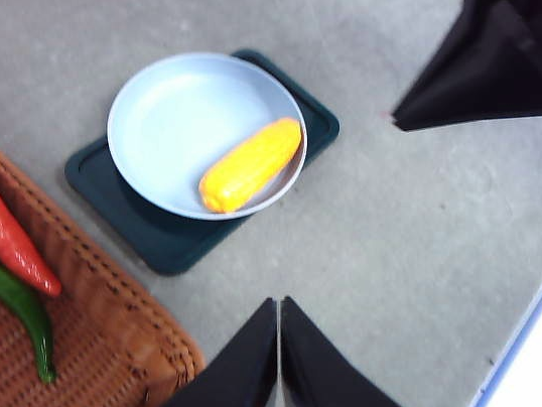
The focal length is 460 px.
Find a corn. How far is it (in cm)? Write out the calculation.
Pixel: (250, 164)
Edges: (236, 146), (267, 183)
Size in pixels = sqrt((267 - 236)^2 + (183 - 146)^2) = 48 px
Physical size: about 5.1 cm
Distance from the camera = focal length * physical size / size in pixels = 460 * 5.1 / 48 = 48.9 cm
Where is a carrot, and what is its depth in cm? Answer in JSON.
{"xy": [0, 224], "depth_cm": 37.8}
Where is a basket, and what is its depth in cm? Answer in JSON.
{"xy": [102, 362], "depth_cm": 37.7}
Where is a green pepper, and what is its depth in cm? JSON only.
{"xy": [10, 305], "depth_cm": 36.6}
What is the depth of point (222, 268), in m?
0.446
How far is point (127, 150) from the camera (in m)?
0.474
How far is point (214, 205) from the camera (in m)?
0.446
